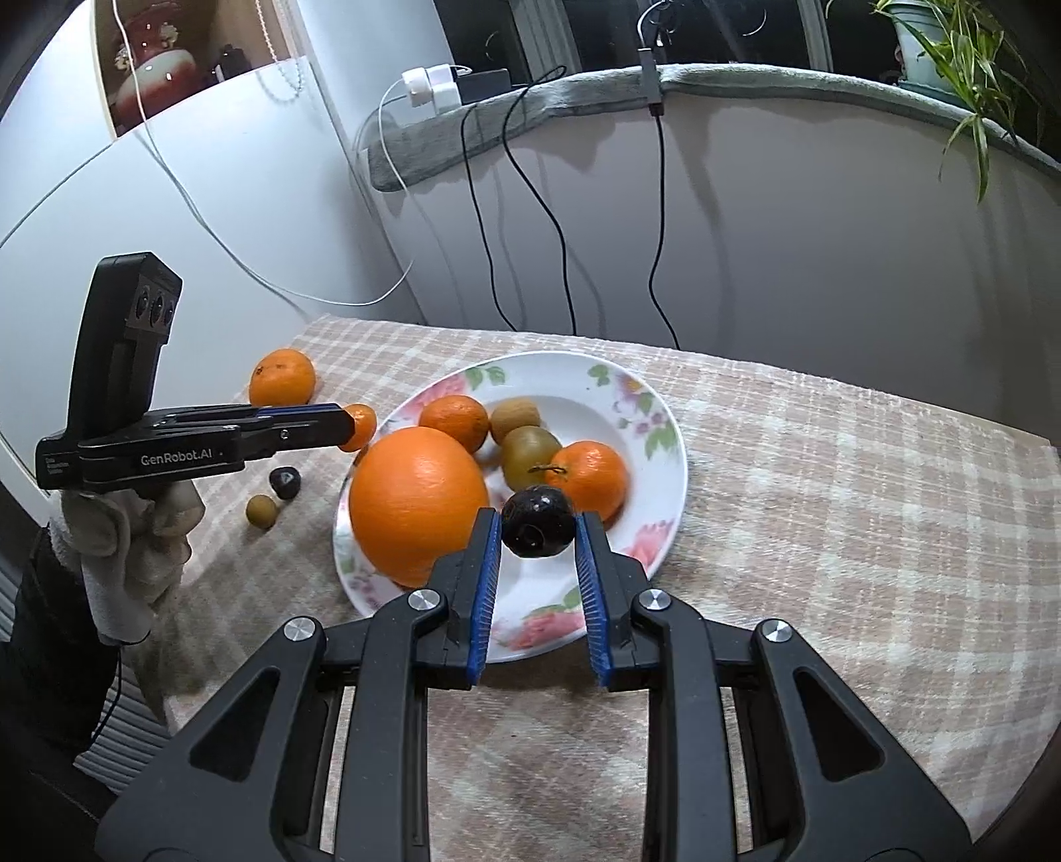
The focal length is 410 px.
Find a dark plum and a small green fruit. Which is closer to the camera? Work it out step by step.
Dark plum: pixel (538, 522), depth: about 11.8 cm
Small green fruit: pixel (260, 511), depth: about 24.2 cm
Compare the depths: 11.8 < 24.2
Closer to the camera: dark plum
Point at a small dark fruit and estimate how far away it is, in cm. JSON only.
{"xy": [286, 481], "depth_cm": 25.6}
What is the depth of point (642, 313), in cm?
46.7
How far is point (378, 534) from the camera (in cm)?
15.0
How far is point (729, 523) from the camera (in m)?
0.174
